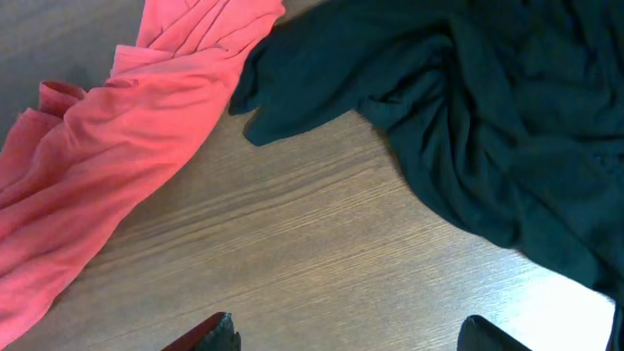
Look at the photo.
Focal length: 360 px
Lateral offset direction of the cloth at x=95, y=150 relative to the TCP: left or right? With the gripper as reference, the cloth at x=95, y=150 sits to the left.
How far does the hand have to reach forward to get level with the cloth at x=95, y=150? The remaining forward travel before the fingers are even with the cloth at x=95, y=150 is 25.8 centimeters.
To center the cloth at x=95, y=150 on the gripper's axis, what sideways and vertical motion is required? The alignment correction needed for the cloth at x=95, y=150 in the end effector's frame is 24.1 centimeters left and 2.7 centimeters down.
